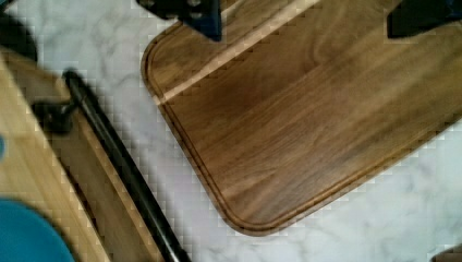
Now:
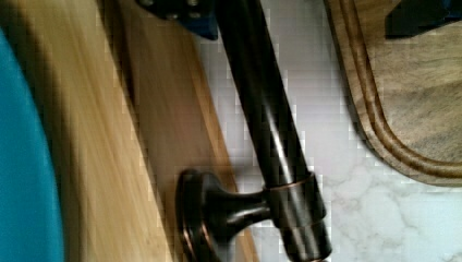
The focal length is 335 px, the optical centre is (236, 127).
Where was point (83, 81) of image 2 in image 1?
[83, 241]
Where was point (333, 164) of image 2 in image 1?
[220, 240]
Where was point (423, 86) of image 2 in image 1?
[243, 190]
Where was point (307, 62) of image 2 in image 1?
[192, 192]
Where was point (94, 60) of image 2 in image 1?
[86, 233]
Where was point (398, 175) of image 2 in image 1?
[252, 236]
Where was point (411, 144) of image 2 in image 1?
[248, 219]
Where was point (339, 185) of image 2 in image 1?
[226, 251]
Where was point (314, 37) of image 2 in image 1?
[191, 179]
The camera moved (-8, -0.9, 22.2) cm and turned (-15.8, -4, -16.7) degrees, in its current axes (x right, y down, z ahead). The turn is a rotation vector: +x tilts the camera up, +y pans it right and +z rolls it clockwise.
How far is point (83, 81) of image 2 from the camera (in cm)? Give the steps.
In image 1: (83, 241)
Lens distortion: small
Corrected for the turn = (83, 241) rotated by (15.8, 4, 16.7) degrees = (104, 102)
Shift in x = 104 − 83 = 21 px
Pixels from centre = 104 − 236 = -132 px
Depth = (focal length × move right − pixels from centre × move ahead) ÷ shift = (335 × (-8) − (-132) × 22.2) ÷ 21 = (-2680 − (-2930.4)) ÷ 21 = 250.4 ÷ 21 = 11.9 cm
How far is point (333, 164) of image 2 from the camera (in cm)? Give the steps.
In image 1: (220, 240)
Lens distortion: small
Corrected for the turn = (220, 240) rotated by (15.8, 4, 16.7) degrees = (226, 139)
Shift in x = 226 − 333 = -107 px
Pixels from centre = 226 − 236 = -10 px
Depth = (focal length × move right − pixels from centre × move ahead) ÷ shift = (335 × (-8) − (-10) × 22.2) ÷ (-107) = (-2680 − (-222)) ÷ (-107) = -2458 ÷ (-107) = 23.0 cm
